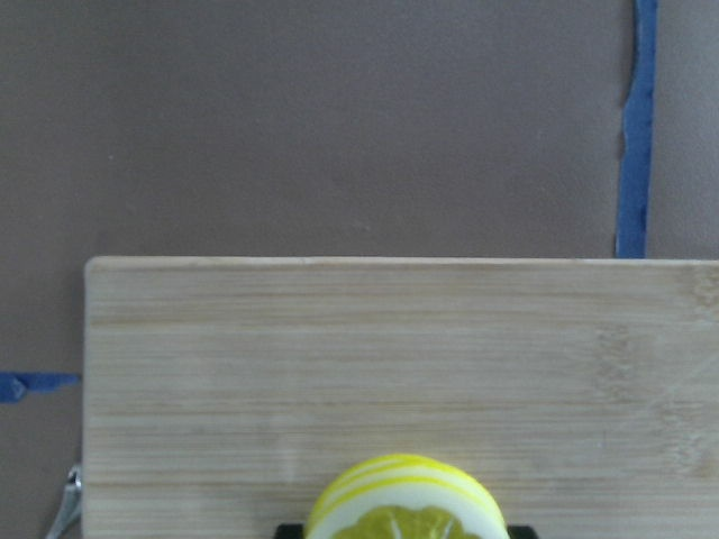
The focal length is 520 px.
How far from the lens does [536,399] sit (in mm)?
154

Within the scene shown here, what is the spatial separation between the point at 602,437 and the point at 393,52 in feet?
0.450

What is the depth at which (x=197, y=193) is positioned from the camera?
0.169 m

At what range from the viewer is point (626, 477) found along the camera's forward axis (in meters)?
0.155

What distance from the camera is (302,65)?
170mm

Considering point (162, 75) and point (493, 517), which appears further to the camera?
point (162, 75)

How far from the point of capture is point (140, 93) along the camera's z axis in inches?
6.65

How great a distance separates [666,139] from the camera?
17.3 cm

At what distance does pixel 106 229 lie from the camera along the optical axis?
6.62 inches

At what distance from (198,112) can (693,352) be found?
171 mm

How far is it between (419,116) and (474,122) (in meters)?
0.018

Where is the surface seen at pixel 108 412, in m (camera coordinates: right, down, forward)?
(-0.073, 0.042, 0.151)

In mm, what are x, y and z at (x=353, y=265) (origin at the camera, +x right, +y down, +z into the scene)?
(-2, -1, 154)

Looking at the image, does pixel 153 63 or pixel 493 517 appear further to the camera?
pixel 153 63

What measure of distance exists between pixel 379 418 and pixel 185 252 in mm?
81

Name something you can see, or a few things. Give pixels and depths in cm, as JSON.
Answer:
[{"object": "lemon", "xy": [404, 499], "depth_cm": 12.8}]

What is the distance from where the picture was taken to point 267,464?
152mm
